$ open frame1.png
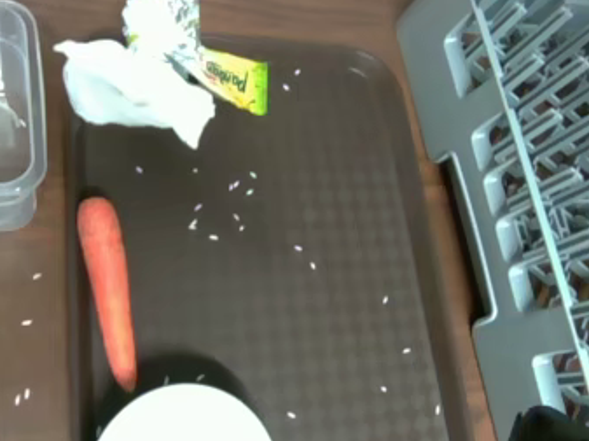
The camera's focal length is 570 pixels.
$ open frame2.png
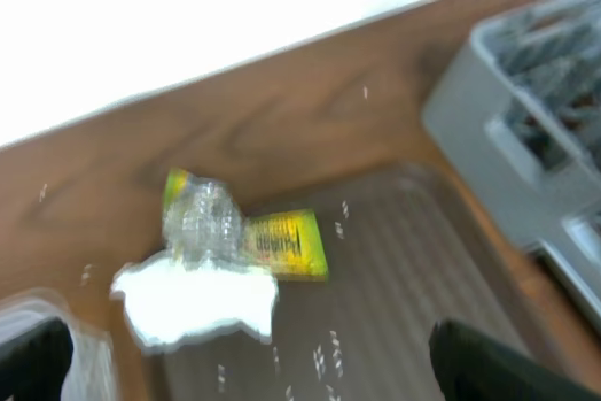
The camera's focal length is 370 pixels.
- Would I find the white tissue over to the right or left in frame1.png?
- left
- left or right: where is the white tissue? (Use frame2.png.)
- left
